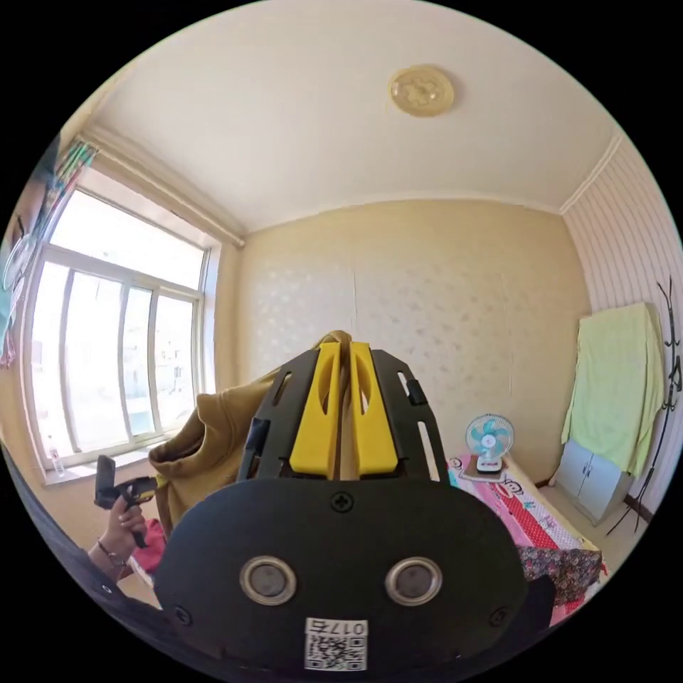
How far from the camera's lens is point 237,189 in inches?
55.77

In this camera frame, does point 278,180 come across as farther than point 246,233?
No

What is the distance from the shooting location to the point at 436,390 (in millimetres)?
1474

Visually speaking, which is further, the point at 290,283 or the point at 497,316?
the point at 290,283

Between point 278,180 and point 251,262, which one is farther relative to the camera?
point 251,262

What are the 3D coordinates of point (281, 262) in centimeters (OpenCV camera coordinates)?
(-65.5, -94.2, 195.7)

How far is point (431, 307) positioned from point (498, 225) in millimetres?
1120

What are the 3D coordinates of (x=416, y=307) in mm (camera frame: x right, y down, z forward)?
(603, -351, 1550)

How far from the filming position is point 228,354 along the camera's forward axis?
1962mm

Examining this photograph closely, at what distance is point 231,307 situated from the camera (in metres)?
2.018

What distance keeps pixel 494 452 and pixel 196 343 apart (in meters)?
2.823

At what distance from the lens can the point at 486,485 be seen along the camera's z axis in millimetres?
924

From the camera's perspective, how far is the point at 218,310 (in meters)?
1.857

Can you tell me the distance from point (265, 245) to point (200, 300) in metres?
0.964

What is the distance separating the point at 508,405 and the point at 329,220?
2.403m

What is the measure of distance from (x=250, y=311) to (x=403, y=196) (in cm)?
198.4

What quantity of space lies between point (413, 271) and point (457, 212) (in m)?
0.804

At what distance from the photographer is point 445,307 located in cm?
148.2

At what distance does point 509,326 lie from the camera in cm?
130.3

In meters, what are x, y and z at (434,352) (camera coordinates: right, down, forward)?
(0.729, 0.014, 1.497)

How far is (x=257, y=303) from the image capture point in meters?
2.013
